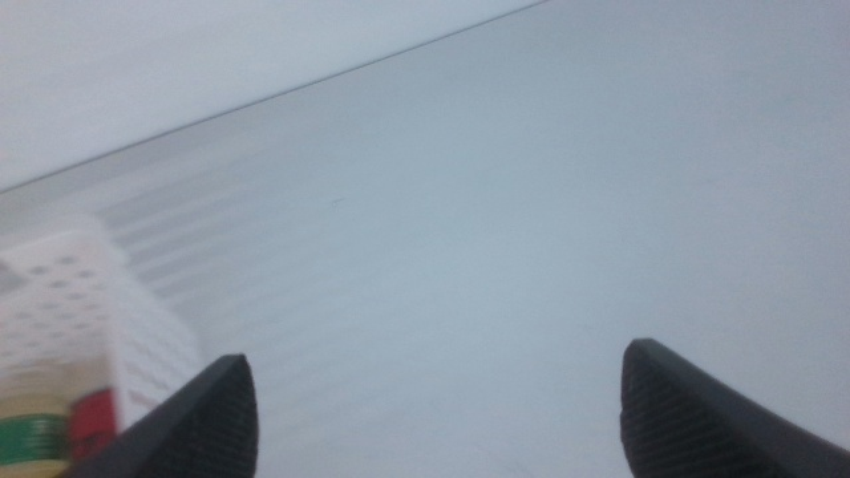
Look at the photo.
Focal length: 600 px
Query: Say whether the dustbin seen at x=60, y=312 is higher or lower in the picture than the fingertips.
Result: The dustbin seen at x=60, y=312 is higher in the picture.
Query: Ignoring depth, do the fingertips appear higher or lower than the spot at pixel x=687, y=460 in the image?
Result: The fingertips are higher in the image.
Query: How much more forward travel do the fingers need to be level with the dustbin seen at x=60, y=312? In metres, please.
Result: I'd say 0.206 m.
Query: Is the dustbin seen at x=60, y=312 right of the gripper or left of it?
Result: My answer: left.
